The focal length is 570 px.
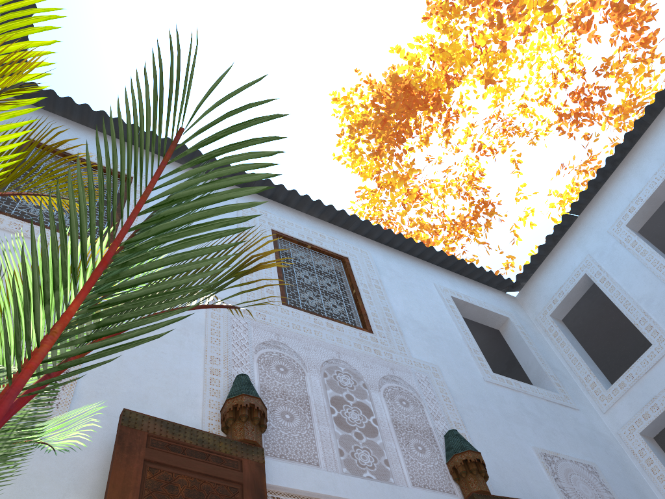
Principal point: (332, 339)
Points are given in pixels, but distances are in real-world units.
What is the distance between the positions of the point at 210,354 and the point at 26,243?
103cm

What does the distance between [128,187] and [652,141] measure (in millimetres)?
4906

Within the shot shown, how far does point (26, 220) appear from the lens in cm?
288

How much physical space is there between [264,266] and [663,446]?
7.57 meters

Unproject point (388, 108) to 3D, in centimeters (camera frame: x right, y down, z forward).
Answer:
(82, -336, 829)

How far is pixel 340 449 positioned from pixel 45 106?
3.21 metres

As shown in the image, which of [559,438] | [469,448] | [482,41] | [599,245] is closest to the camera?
[469,448]

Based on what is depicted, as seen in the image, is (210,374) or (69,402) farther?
(210,374)

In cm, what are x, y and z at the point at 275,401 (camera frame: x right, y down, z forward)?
(-27, 29, 269)

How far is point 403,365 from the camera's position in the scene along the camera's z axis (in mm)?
3516

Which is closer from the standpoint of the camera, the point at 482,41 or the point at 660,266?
the point at 660,266

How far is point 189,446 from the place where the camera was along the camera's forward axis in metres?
2.12

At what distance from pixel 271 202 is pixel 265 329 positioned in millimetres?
1775

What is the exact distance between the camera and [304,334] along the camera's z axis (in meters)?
3.26

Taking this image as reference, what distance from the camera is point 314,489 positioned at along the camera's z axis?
2.36 meters

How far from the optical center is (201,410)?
7.97ft

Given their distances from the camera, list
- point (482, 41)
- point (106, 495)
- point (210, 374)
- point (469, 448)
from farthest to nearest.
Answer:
point (482, 41) > point (469, 448) > point (210, 374) > point (106, 495)

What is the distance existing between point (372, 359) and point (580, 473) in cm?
148

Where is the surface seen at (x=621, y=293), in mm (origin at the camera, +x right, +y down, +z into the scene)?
(2266, -361, 4465)

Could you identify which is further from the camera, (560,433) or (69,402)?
(560,433)

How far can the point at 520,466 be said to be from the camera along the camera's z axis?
3264 mm

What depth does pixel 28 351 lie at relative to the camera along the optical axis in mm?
780

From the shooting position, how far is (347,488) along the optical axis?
2450 mm
